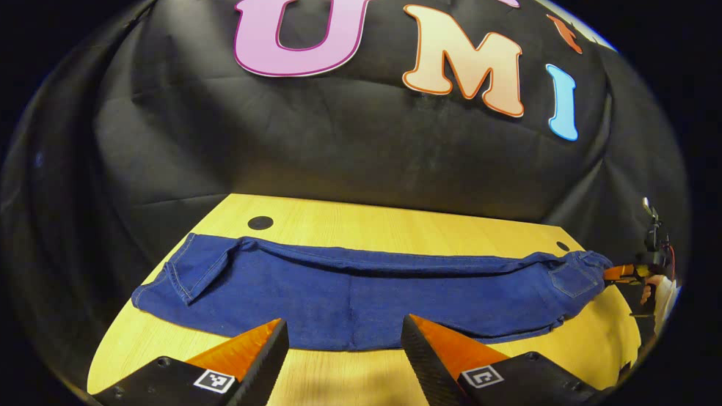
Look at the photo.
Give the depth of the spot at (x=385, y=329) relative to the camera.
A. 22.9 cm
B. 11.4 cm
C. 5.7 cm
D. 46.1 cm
A
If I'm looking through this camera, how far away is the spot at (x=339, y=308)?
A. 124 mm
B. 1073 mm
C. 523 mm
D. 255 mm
D
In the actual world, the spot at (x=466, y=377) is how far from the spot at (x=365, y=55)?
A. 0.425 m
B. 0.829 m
A
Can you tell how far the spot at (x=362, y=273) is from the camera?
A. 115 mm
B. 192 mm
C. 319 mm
C
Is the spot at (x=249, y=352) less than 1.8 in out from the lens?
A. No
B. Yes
A
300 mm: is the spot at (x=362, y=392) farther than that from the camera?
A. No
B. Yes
A
